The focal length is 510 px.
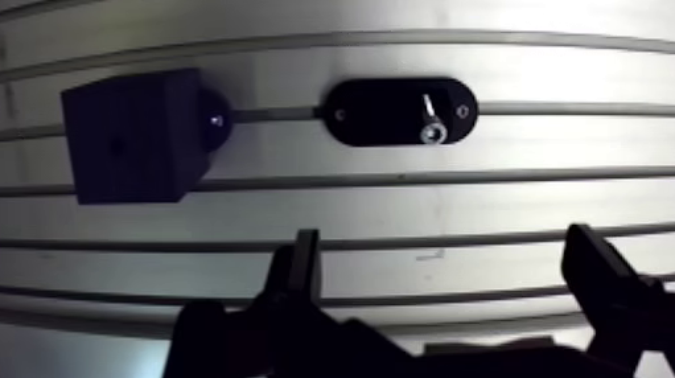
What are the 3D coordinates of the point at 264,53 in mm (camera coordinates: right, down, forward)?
(-50, -92, 335)

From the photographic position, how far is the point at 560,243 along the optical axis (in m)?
0.371

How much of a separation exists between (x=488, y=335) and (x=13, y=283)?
436 mm

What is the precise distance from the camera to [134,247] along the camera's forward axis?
15.47 inches

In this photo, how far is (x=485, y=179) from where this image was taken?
0.360 m

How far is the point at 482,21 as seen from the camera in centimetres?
32.0

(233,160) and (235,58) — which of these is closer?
(235,58)

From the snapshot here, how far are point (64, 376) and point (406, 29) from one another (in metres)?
0.444

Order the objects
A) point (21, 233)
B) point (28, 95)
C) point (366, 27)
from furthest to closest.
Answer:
point (21, 233)
point (28, 95)
point (366, 27)

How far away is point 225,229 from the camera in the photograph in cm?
37.8

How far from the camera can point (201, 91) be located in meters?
0.334

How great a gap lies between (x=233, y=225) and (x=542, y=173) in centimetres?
23.5

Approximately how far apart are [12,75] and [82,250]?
0.161 metres

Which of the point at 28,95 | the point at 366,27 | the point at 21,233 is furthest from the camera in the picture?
the point at 21,233

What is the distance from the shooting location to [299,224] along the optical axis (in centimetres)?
37.4

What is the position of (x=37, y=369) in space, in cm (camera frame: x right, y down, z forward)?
(-30.7, 18.4, 42.8)

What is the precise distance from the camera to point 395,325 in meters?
0.402

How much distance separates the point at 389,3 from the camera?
0.320 m

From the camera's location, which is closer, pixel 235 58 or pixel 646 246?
pixel 235 58

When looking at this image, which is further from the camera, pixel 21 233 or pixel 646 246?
pixel 21 233

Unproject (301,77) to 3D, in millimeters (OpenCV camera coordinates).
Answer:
(-24, -76, 339)

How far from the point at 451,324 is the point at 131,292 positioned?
26.9cm

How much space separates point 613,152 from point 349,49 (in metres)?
0.212
